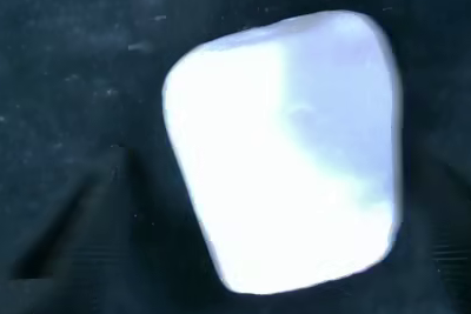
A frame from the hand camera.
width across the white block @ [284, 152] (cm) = 6
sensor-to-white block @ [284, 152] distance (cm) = 10
